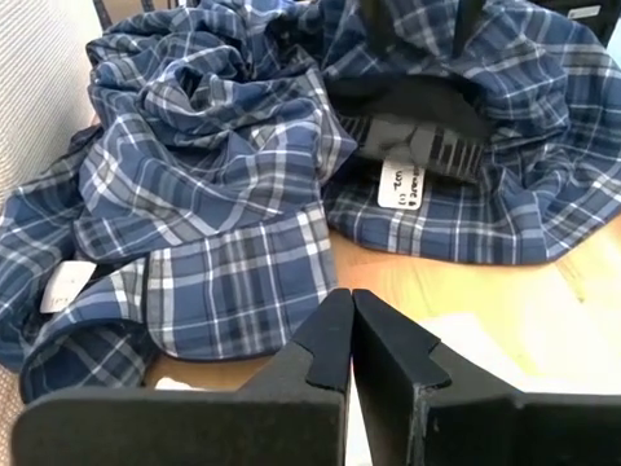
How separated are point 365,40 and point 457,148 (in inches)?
4.06

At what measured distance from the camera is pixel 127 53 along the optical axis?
30.8 centimetres

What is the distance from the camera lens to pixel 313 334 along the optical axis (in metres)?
0.077

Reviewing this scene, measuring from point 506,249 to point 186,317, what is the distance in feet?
0.726

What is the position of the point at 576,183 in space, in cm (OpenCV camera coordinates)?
(21.3, -4.0, 33.8)

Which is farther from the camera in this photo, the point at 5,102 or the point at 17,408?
the point at 5,102

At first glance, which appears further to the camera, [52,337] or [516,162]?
[516,162]

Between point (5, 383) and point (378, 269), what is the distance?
0.823ft

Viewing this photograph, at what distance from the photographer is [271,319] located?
0.237 m

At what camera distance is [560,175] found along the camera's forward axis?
1.108 feet

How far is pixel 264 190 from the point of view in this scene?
9.52 inches

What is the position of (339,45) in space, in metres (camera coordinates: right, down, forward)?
(0.021, -0.135, 0.304)

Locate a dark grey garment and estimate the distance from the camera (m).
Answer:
(414,110), 0.312 m

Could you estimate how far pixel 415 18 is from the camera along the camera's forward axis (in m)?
0.286

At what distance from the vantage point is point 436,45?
0.973ft

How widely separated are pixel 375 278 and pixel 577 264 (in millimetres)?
144

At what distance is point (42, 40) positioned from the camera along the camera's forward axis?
372mm
